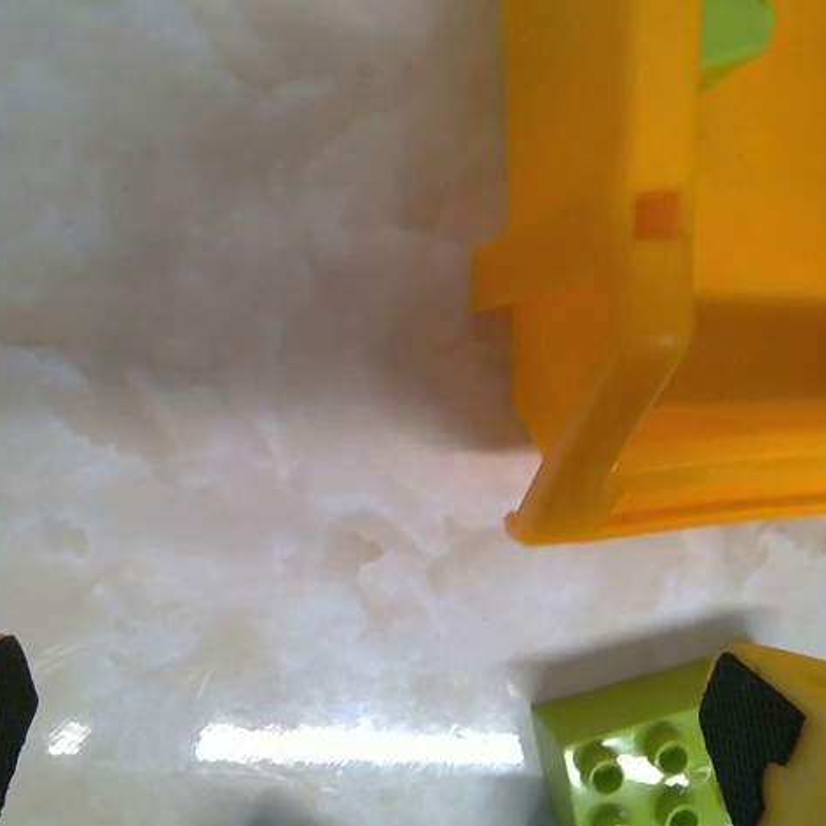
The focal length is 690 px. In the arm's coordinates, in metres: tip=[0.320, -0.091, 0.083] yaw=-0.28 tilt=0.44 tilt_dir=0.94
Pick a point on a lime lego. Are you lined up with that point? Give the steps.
Lime lego: pixel (624, 760)
Going straight down, the gripper lands at: (315, 555)
Gap right in the image ≈ 0.070 m
Gap up in the image ≈ -0.047 m
Image right, in the arm's axes = (cos(yaw), sin(yaw)) = (cos(-0.28), sin(-0.28)) = (0.961, -0.276)
Image up, in the arm's axes = (-sin(yaw), cos(yaw)) = (0.276, 0.961)
Move = gap right × image right + gap up × image up = 0.070 × (0.961, -0.276) + (-0.047) × (0.276, 0.961) = (0.054, -0.064) m
Goal = tip + move = (0.320, -0.091) + (0.054, -0.064) = (0.374, -0.155) m
Length of the move = √(0.054² + (-0.064)²) = 0.084 m
Lined up (within 0.02 m)? 0.084 ≥ 0.02, so no
